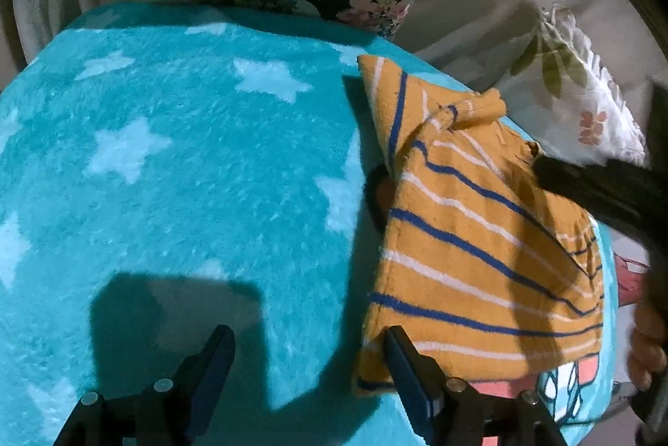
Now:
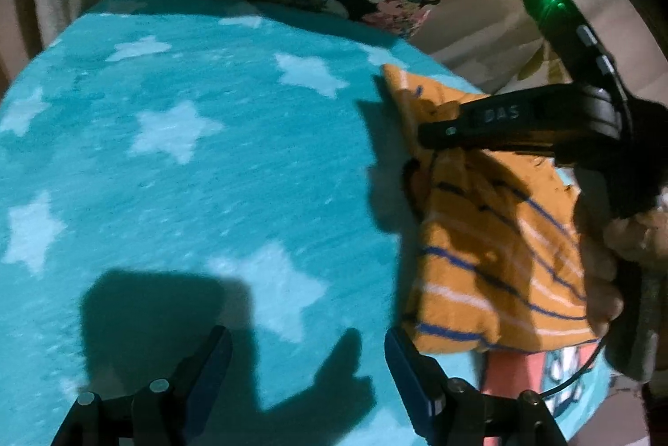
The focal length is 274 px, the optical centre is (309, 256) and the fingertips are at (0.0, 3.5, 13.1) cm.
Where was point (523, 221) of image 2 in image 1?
[503, 227]
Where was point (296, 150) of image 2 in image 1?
[244, 162]
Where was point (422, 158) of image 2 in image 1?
[391, 162]
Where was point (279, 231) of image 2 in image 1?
[218, 252]
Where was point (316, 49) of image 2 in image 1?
[280, 52]
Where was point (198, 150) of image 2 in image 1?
[145, 169]
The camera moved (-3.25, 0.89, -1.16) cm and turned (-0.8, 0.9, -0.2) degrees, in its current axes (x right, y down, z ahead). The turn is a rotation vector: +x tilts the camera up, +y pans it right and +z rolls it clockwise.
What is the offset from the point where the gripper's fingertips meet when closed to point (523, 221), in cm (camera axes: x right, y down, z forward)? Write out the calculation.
In image 1: (503, 227)
Lens distortion: too large to triangulate
Depth by eye ~ 17.6 cm
Right of the camera ~ 17.8 cm
Down from the camera ~ -2.9 cm
Offset = (right, down, depth) - fingertips = (17.8, -2.9, 17.6) - (0.0, 3.5, 13.1) = (17.8, -6.4, 4.5) cm
Between the fingers? no
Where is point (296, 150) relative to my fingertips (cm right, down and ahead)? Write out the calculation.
In image 1: (244, 162)
Lens distortion: small
Without the rotation = (244, 162) rotated by (0.8, -0.9, 0.2) degrees = (239, 157)
Disparity in x = 239 - 296 = -57 px
Pixels from centre = 239 - 309 = -70 px
Depth = (focal length * move right - pixels from centre * move ahead) / disparity = (274 * (-3.25) - (-70) * (-1.16)) / (-57) = (-890.5 - 81.2) / (-57) = -971.7 / (-57) = 17.0 cm
Right of the camera ~ -0.8 cm
Down from the camera ~ -7.0 cm
Offset = (right, down, depth) - fingertips = (-0.8, -7.0, 17.0) - (0.0, 3.5, 13.1) = (-0.8, -10.5, 3.9) cm
Between the fingers? no
